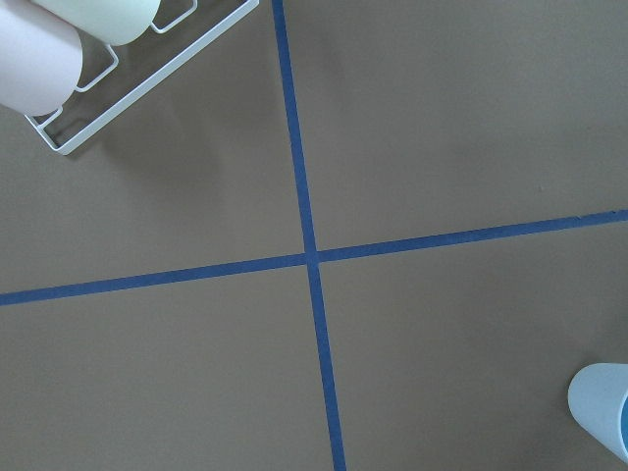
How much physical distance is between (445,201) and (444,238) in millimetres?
33

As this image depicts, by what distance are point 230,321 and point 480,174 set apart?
0.25 metres

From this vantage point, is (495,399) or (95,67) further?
(95,67)

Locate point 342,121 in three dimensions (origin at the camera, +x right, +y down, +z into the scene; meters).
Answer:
(0.025, -0.104, 0.405)

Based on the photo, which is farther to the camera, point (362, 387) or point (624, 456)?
point (362, 387)

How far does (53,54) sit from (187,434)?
306mm

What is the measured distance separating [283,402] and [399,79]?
0.981 feet

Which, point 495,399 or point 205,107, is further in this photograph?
point 205,107

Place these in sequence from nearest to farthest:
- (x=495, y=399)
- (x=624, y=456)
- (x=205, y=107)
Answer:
1. (x=624, y=456)
2. (x=495, y=399)
3. (x=205, y=107)

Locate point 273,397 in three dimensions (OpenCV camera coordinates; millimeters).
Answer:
(-35, 135, 385)

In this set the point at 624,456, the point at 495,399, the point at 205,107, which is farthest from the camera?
the point at 205,107

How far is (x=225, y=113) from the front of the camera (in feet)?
1.34

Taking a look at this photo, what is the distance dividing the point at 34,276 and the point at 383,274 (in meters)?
0.30

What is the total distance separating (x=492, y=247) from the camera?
0.39 meters

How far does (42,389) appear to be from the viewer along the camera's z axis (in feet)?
1.27

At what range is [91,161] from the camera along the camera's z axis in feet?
1.33

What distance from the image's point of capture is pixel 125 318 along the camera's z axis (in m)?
0.39

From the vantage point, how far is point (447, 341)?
387 millimetres

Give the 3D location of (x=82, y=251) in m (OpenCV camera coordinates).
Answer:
(-0.202, 0.012, 0.398)

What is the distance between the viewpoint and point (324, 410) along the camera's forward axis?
0.38m

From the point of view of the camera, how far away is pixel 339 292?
0.39m

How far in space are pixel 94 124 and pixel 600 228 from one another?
0.45 m

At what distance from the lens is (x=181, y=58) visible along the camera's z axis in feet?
1.33
